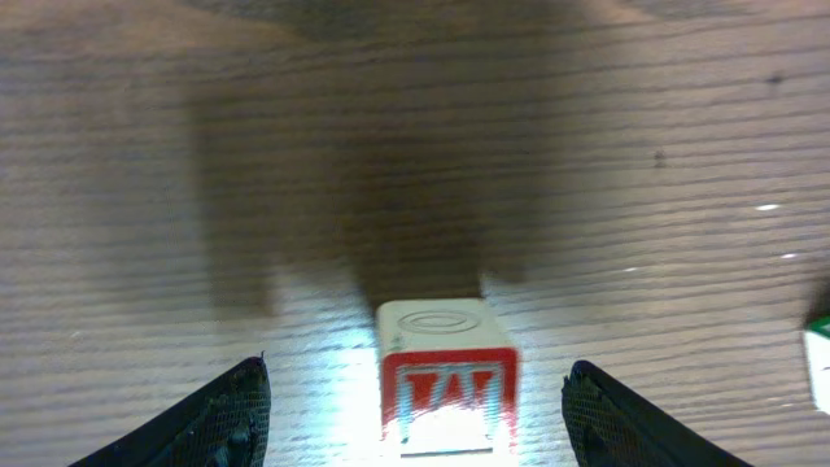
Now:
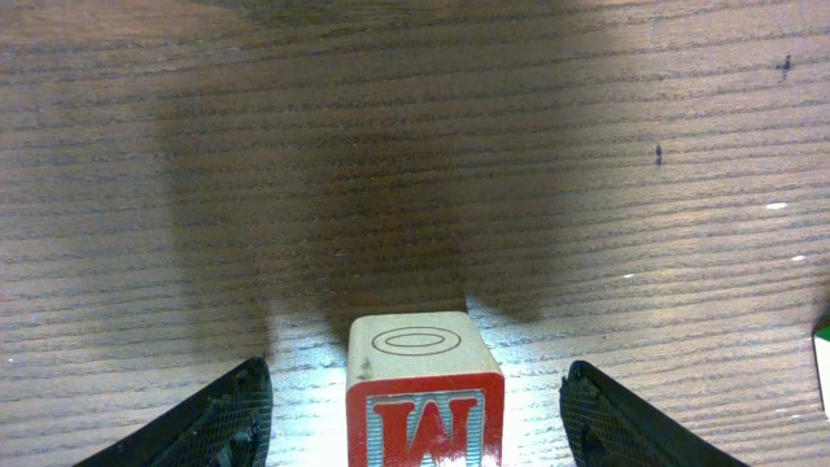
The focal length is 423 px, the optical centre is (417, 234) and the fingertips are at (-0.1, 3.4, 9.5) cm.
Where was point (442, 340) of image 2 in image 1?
[463, 321]
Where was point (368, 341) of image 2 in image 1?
[396, 322]
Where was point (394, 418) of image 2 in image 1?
[422, 386]
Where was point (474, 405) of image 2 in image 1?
[491, 377]
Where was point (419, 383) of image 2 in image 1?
[443, 356]
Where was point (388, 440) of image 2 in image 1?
[417, 405]
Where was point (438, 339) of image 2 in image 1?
[460, 320]
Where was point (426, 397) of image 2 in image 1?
[449, 369]
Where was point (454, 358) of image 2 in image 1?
[474, 337]
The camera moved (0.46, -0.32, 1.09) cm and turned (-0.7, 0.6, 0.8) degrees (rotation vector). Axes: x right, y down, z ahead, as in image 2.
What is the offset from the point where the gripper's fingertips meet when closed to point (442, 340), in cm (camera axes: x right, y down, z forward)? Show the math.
Match in image 1: (463, 321)
Lens distortion: small
With the camera's turn undone = (463, 321) rotated by (0.7, -0.6, -0.8) degrees = (460, 315)
Disparity in y = 315 − 340 = -25 px
Pixels from centre = 315 − 234 = 81 px
Depth = (focal length × move down − pixels from centre × move ahead) ÷ disparity = (423 × (-0.32) − 81 × 1.09) ÷ (-25) = (-135.36 − 88.29) ÷ (-25) = -223.65 ÷ (-25) = 8.9 cm
Right of the camera = (x − centre x) × depth ÷ focal length = (442 − 417) × 8.9 ÷ 423 = 0.5 cm
Down from the camera = (y − centre y) × depth ÷ focal length = (340 − 234) × 8.9 ÷ 423 = 2.2 cm
Offset = (right, down, depth) − fingertips = (0.5, 2.2, 8.9) − (-0.1, 3.4, 9.5) = (0.6, -1.2, -0.6) cm
Between the fingers? maybe
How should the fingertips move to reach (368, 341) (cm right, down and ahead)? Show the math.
Match in image 1: (396, 322)
Lens distortion: small
With the camera's turn undone = (396, 322) rotated by (0.7, -0.6, -0.8) degrees = (393, 317)
Disparity in x = 393 − 368 = 25 px
Pixels from centre = 393 − 417 = -24 px
Depth = (focal length × move right − pixels from centre × move ahead) ÷ disparity = (423 × 0.46 − (-24) × 1.09) ÷ 25 = (194.58 − (-26.16)) ÷ 25 = 220.74 ÷ 25 = 8.8 cm
Right of the camera = (x − centre x) × depth ÷ focal length = (368 − 417) × 8.8 ÷ 423 = -1.0 cm
Down from the camera = (y − centre y) × depth ÷ focal length = (341 − 234) × 8.8 ÷ 423 = 2.2 cm
Offset = (right, down, depth) − fingertips = (-1.0, 2.2, 8.8) − (-0.1, 3.4, 9.5) = (-0.9, -1.2, -0.7) cm
Between the fingers? maybe
